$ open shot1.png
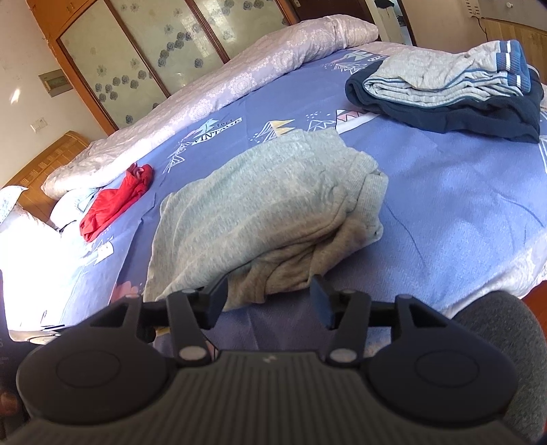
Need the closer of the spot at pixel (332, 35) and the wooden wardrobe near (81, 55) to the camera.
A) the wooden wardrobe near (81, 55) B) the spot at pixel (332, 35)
B) the spot at pixel (332, 35)
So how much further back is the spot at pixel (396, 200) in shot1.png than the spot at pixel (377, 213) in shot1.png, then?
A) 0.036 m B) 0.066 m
A) 0.036 m
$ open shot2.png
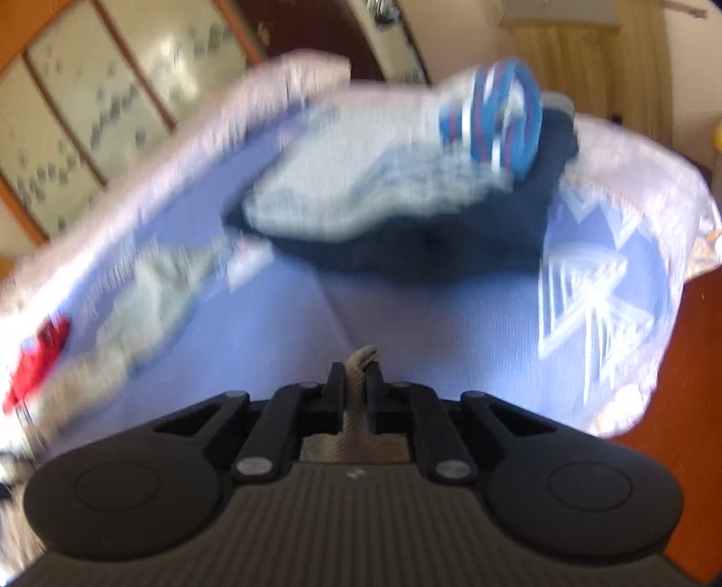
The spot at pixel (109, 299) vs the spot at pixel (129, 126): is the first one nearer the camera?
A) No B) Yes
B) Yes
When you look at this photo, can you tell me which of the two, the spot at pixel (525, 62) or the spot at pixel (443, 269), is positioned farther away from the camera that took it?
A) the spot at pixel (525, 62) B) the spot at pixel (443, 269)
A) the spot at pixel (525, 62)
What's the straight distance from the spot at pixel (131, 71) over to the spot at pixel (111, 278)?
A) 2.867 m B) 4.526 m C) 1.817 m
C) 1.817 m
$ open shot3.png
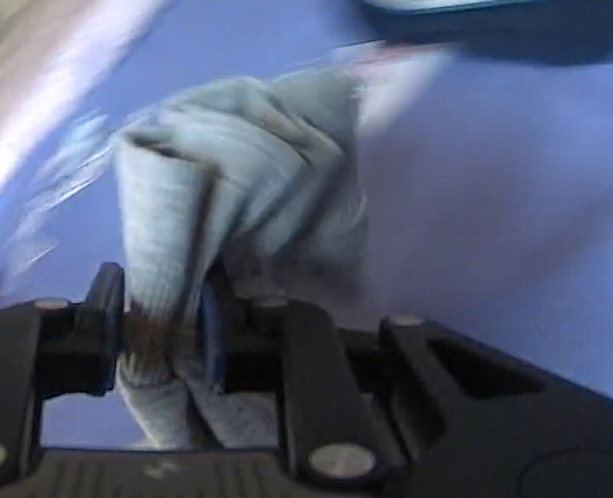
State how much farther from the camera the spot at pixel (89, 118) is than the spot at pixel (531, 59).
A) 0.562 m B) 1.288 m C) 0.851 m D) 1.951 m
A) 0.562 m
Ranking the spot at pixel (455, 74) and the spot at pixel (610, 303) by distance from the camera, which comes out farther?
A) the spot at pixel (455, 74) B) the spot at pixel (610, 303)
A) the spot at pixel (455, 74)
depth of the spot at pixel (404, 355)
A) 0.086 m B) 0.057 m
A) 0.086 m
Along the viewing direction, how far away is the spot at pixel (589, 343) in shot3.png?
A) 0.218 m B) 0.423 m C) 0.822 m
A) 0.218 m
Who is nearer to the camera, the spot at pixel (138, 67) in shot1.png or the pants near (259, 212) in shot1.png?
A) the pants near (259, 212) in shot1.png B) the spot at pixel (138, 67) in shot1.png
A) the pants near (259, 212) in shot1.png
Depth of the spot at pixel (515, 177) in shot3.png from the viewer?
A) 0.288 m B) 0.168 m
A) 0.288 m
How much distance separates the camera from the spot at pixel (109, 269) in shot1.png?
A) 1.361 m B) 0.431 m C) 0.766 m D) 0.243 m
B) 0.431 m
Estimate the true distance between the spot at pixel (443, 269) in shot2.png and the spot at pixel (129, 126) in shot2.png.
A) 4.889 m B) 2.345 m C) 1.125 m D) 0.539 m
B) 2.345 m
